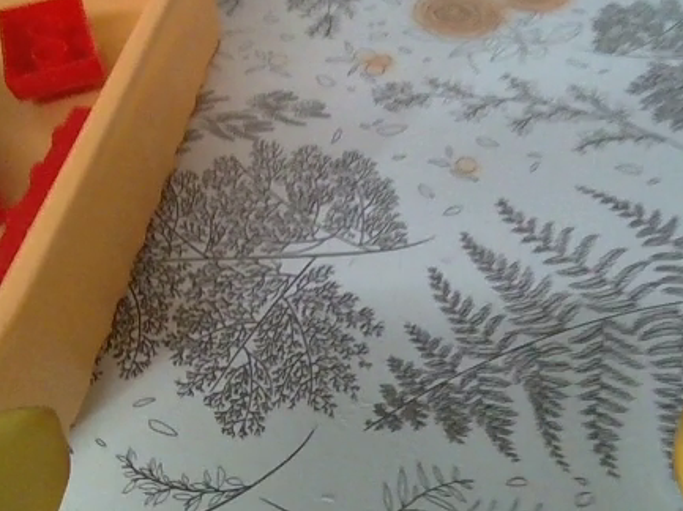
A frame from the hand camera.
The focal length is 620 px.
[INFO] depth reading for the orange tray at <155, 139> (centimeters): 18.8
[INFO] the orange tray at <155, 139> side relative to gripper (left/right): left
